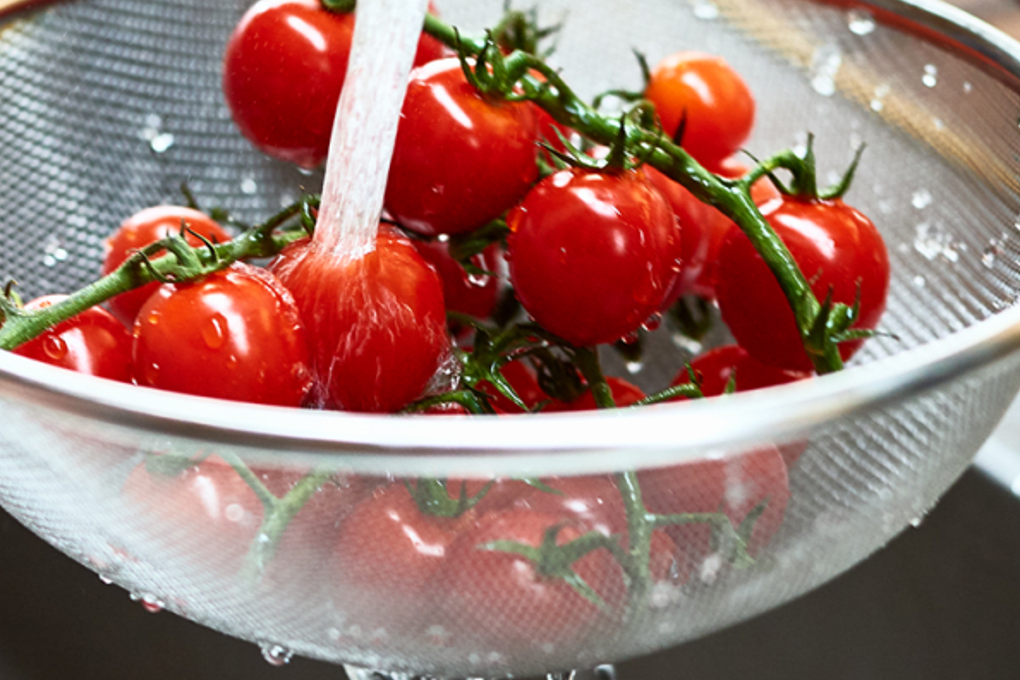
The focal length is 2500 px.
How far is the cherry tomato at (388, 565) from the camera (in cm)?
52.5
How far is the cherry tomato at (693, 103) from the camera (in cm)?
64.1
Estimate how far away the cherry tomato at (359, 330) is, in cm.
56.5
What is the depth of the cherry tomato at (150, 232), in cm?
62.5
